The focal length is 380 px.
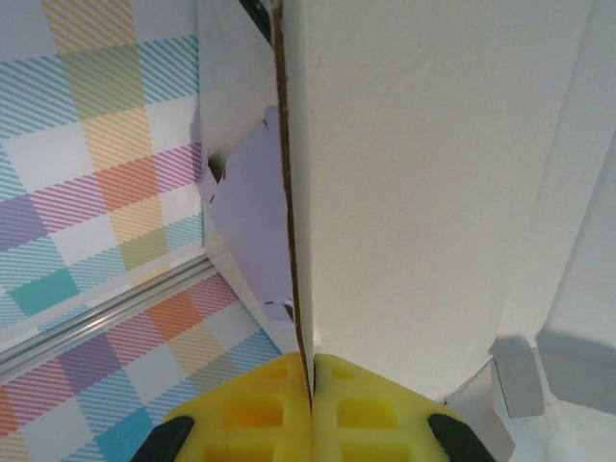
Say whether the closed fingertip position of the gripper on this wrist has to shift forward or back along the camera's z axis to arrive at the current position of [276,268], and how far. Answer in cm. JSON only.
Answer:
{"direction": "forward", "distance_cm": 44.9}

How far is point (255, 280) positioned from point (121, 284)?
31.5cm

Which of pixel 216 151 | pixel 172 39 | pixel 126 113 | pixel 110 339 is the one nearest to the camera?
pixel 172 39

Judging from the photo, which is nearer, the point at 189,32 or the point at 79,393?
the point at 189,32

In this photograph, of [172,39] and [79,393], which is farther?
[79,393]

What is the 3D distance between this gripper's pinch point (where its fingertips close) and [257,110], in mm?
409

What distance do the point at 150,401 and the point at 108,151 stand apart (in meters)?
0.46

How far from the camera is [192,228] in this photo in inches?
30.82

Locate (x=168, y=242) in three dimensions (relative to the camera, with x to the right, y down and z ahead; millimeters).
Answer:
(-273, 20, 765)

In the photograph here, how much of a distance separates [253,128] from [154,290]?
0.50m

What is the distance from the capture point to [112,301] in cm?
77.0

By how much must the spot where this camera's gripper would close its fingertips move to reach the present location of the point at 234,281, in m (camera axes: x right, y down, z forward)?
(-0.143, 0.066, 0.684)

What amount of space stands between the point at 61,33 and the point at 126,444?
24.77 inches

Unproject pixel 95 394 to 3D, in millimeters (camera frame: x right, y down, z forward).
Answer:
(-379, 295, 684)

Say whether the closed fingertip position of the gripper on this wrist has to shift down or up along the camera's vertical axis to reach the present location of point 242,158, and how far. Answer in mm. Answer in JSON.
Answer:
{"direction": "up", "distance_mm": 134}

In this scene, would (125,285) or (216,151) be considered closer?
(216,151)

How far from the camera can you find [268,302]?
0.62m

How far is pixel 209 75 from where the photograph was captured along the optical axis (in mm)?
509

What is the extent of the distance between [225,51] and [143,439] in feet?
2.10

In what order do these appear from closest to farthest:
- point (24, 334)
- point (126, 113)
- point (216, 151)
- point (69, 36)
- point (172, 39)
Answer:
1. point (69, 36)
2. point (172, 39)
3. point (126, 113)
4. point (216, 151)
5. point (24, 334)

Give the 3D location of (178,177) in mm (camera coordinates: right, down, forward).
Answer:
(-218, -96, 658)

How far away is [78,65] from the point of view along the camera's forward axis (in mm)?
433

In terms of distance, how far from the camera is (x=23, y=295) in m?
0.62

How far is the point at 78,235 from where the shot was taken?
605 mm

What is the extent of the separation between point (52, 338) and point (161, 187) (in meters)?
0.37

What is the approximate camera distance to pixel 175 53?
496mm

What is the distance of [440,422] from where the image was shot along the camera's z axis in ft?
0.20
